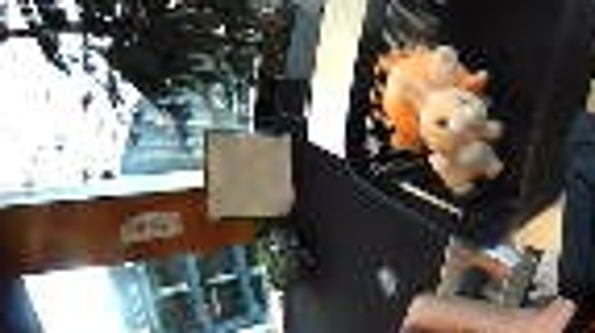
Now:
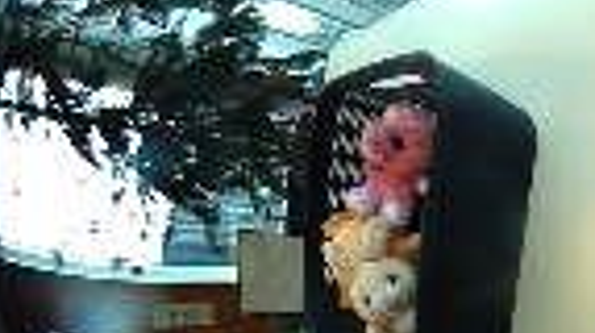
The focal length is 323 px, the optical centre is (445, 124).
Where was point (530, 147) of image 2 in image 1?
out of view
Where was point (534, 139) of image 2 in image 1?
out of view
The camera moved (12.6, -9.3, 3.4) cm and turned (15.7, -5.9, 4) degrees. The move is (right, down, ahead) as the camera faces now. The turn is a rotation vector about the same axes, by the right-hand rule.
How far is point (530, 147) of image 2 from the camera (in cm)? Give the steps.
Match in image 1: out of view, so can't triangulate
Estimated depth: about 30.3 cm
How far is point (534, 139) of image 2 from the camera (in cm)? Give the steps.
Match in image 1: out of view, so can't triangulate
Estimated depth: about 30.9 cm
